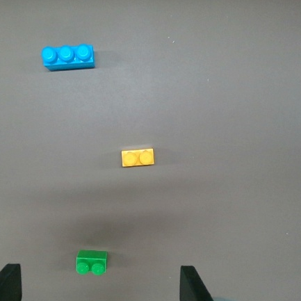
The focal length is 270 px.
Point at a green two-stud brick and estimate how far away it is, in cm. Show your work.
Location: (92, 262)
Edge pixels: (75, 261), (106, 263)
Size in the image = √((106 − 75)² + (263 − 261)²) = 31 px
Physical size ≈ 6.4 cm
Depth = focal length × physical size / size in the image = 270 × 6.4 / 31 = 55.7 cm
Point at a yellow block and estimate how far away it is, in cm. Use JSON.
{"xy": [138, 158], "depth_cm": 52.9}
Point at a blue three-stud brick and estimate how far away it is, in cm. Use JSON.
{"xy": [69, 56], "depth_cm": 48.6}
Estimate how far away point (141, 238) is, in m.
0.592
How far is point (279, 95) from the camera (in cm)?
54.7
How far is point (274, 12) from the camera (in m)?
0.523
